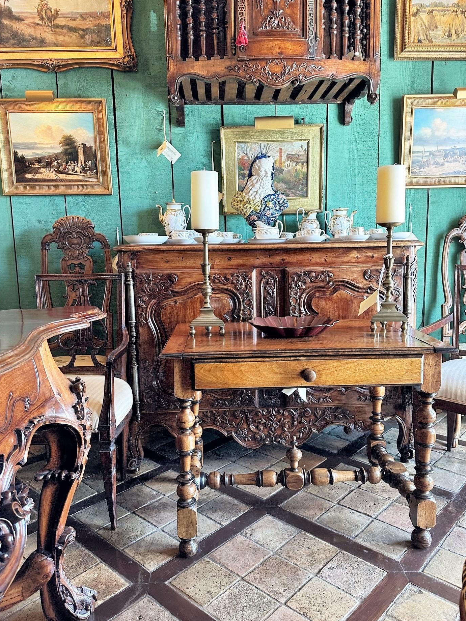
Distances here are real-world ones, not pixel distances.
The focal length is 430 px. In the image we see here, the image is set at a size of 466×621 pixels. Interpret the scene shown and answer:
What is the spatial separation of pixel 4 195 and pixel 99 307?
992 mm

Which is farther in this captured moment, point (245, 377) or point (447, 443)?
point (447, 443)

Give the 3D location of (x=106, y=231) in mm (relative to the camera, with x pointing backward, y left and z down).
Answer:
(-3046, 884, -556)

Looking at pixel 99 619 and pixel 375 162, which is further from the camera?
pixel 375 162

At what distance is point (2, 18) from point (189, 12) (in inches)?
53.0

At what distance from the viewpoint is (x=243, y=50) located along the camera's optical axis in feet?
7.59

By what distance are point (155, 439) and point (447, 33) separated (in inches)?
134

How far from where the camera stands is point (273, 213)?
2.63 metres

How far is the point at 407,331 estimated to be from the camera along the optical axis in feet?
6.35

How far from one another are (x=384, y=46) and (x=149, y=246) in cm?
217

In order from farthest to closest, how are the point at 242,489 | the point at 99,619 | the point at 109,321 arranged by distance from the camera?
the point at 109,321, the point at 242,489, the point at 99,619

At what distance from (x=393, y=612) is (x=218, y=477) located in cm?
83

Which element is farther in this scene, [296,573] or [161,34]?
[161,34]

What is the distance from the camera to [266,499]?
220cm

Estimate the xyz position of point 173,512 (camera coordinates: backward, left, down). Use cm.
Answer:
(-212, 29, 97)

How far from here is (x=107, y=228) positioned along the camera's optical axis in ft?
9.99

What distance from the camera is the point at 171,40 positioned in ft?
7.72

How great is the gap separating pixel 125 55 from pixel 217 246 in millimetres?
1514

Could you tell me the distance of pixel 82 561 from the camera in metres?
1.80

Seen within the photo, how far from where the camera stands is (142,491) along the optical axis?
7.59 ft

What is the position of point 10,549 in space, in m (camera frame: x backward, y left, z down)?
(-0.99, 0.50, 0.53)

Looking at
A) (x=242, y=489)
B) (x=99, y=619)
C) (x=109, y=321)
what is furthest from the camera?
(x=109, y=321)

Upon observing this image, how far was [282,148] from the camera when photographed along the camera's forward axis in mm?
2979
